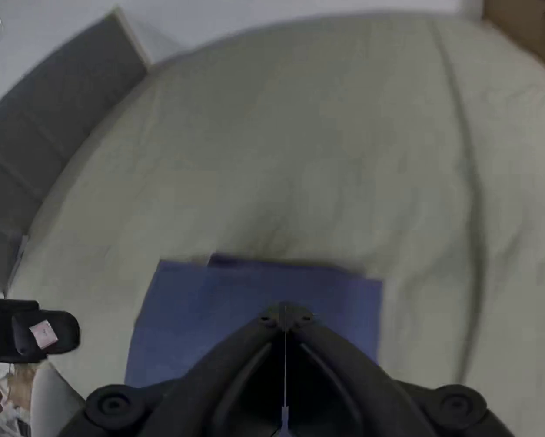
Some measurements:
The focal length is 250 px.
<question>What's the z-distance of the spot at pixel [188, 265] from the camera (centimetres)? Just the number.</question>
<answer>27.0</answer>
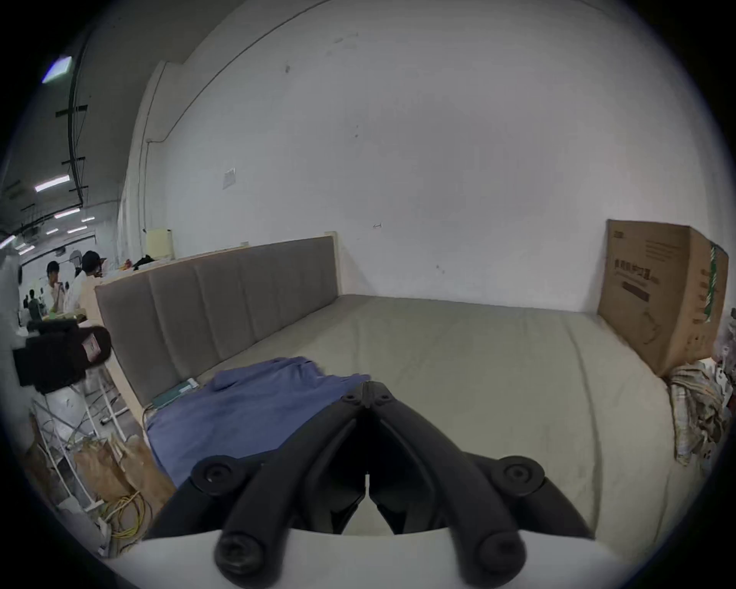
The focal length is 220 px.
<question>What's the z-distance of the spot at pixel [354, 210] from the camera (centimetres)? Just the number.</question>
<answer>115.4</answer>
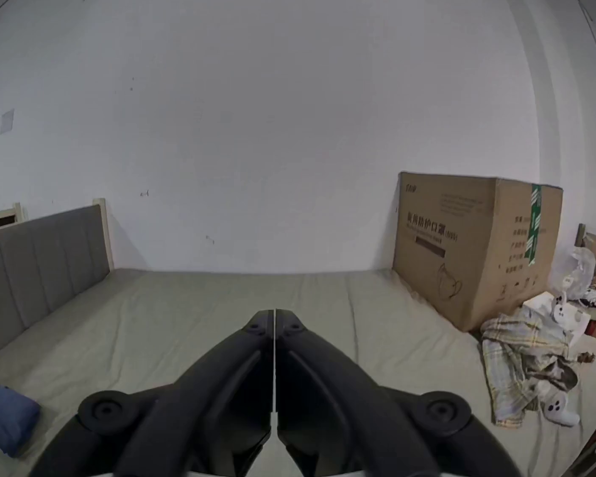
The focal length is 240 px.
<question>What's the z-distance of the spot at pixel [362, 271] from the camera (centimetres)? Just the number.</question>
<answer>118.4</answer>
